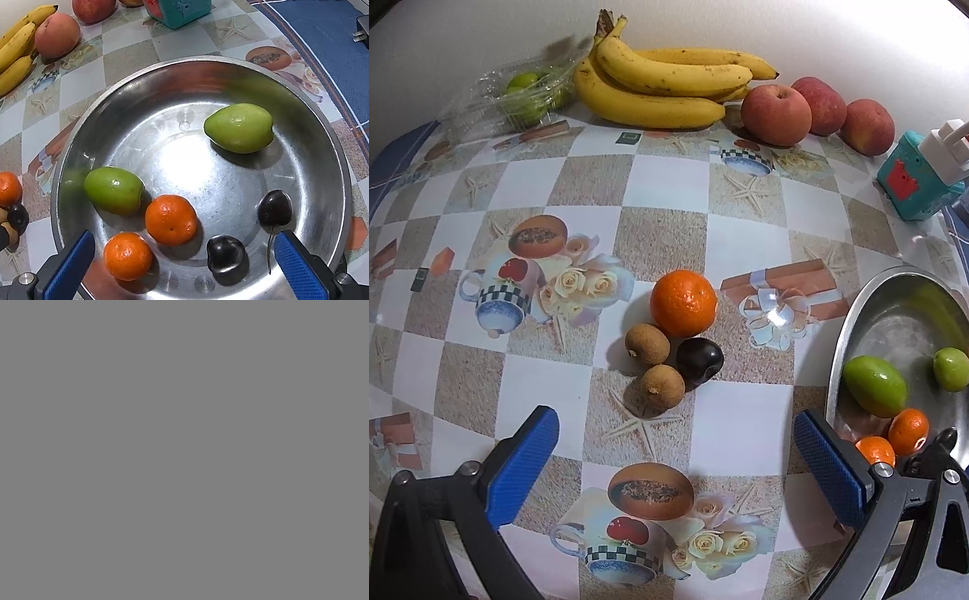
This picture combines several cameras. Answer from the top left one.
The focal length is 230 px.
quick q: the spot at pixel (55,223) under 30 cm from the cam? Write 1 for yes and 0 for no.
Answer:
1
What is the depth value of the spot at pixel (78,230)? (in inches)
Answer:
6.5 in.
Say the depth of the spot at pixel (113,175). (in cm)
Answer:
16.3 cm.
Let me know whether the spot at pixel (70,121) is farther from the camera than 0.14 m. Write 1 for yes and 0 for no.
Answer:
1
